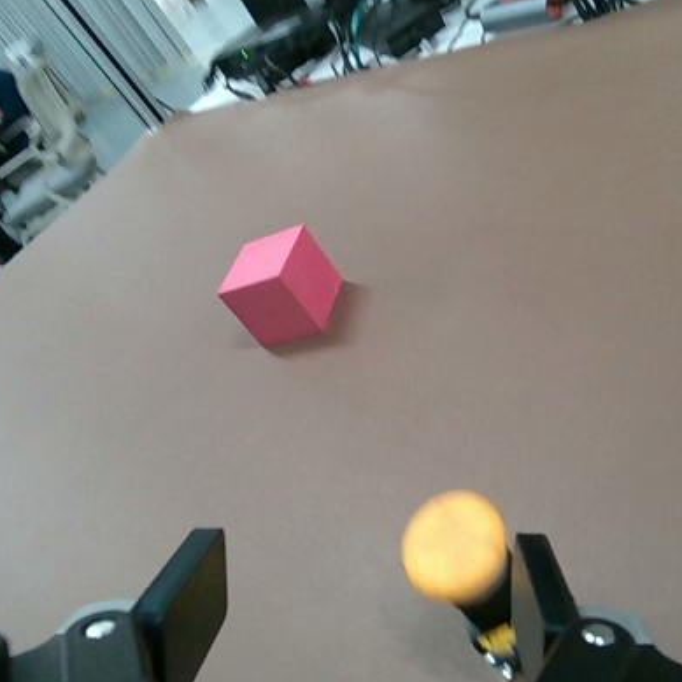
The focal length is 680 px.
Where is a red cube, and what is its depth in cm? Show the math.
Pixel: (283, 284)
Opposite edges: (240, 320), (327, 257)
Apparent size = √((327 − 240)² + (320 − 257)²) = 107 px
Real size ≈ 8.0 cm
Distance = focal length × real size / apparent size = 680 × 8.0 / 107 = 50.8 cm
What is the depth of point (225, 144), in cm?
97.8
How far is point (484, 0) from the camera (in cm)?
89.5
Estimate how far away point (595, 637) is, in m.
0.111
